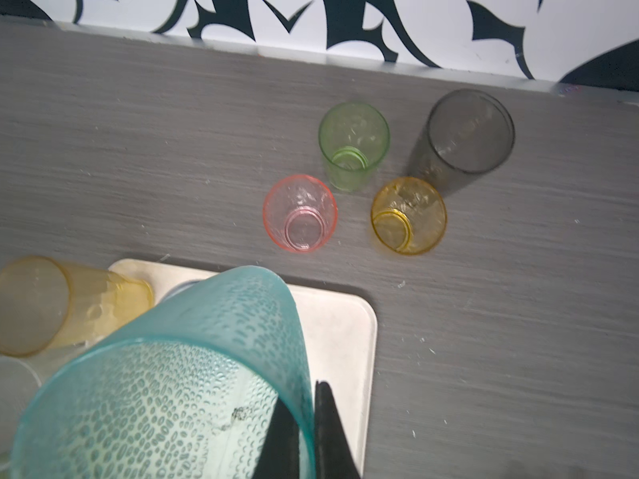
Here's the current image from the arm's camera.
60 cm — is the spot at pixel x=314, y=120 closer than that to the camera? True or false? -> true
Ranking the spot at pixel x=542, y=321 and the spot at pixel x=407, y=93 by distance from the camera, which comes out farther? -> the spot at pixel x=407, y=93
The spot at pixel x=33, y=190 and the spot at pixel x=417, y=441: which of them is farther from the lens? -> the spot at pixel x=33, y=190
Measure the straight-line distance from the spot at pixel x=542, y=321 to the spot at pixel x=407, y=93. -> 36.5 cm
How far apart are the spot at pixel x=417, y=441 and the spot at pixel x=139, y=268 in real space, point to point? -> 43.1 cm
